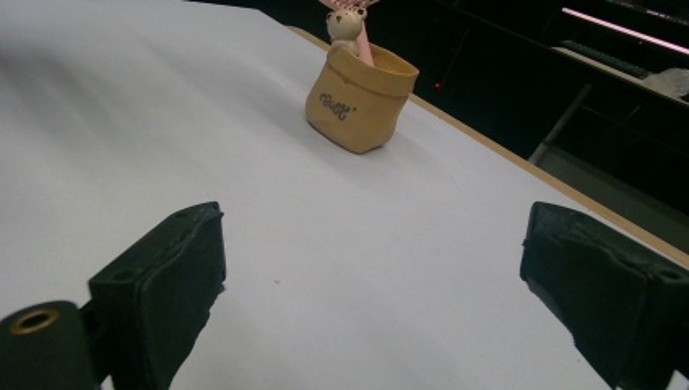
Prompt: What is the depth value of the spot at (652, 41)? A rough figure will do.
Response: roughly 47 inches

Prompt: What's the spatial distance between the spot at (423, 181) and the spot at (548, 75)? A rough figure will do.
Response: roughly 56 inches

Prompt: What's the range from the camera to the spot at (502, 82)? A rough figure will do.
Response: roughly 62 inches

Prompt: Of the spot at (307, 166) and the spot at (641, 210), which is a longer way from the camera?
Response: the spot at (641, 210)

